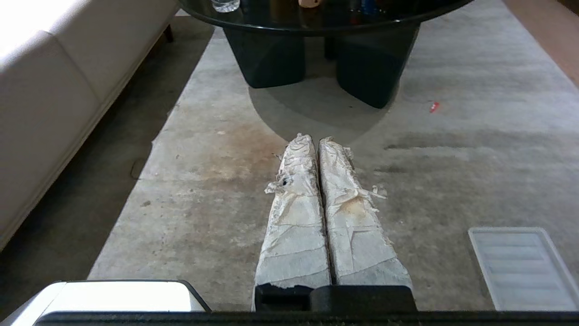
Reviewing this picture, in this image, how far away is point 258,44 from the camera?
103.3cm

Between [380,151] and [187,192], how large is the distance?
24.60 inches

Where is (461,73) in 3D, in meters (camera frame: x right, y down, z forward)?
(0.692, -0.368, 1.156)

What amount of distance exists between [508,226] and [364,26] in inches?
24.47

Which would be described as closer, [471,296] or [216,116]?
[471,296]

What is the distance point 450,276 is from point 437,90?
0.716 metres

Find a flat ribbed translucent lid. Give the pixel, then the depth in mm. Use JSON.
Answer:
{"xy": [525, 267], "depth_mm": 671}

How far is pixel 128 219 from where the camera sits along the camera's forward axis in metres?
0.856

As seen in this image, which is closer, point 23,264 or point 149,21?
point 23,264

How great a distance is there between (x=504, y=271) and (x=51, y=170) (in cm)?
118.0

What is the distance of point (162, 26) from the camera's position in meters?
1.274

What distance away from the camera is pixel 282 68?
1.131 m

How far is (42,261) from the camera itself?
793 millimetres

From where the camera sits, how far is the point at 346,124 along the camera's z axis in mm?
1023

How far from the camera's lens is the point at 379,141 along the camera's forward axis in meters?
0.960

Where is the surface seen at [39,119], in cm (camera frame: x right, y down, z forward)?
(-63.9, -11.7, 73.5)

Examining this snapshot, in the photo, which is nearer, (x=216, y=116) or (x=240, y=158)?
(x=240, y=158)

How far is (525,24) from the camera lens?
1.360 metres
